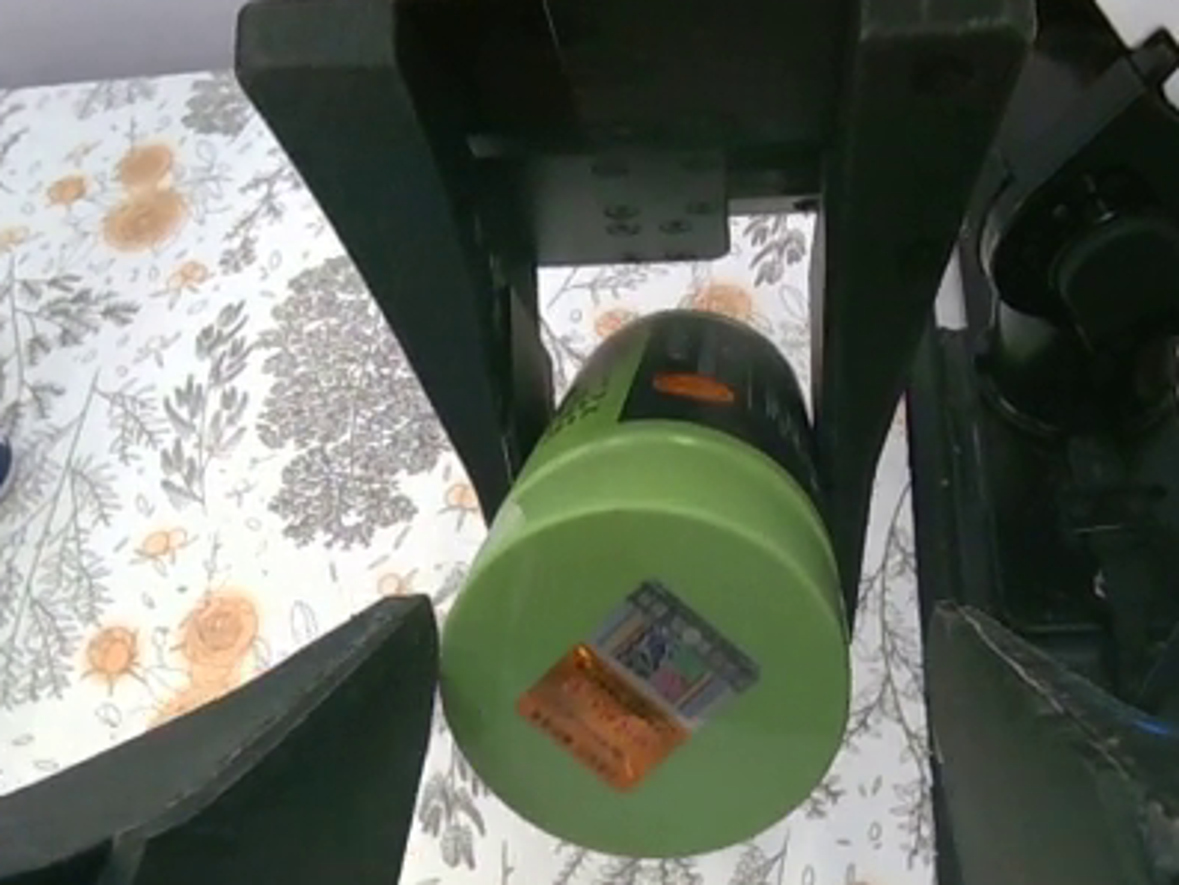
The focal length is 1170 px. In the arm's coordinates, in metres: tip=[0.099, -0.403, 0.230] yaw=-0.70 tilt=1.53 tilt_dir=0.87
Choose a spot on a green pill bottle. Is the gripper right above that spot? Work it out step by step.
Green pill bottle: pixel (645, 625)
Where the gripper would land: (681, 629)
Offset right in the picture ~ -0.003 m
Offset up in the picture ~ -0.008 m
Picture right, in the arm's axes = (cos(yaw), sin(yaw)) = (cos(-0.70), sin(-0.70)) = (0.765, -0.644)
Picture up, in the arm's axes = (-sin(yaw), cos(yaw)) = (0.644, 0.765)
Move = offset right * picture right + offset up * picture up = -0.003 * (0.765, -0.644) + (-0.008) * (0.644, 0.765) = (-0.007, -0.004) m
New position = tip + move = (0.099, -0.403) + (-0.007, -0.004) = (0.092, -0.407) m
Length of the move = sqrt((-0.007)**2 + (-0.004)**2) = 0.008 m
Lined up (within 0.02 m)? 0.008 < 0.02, so yes
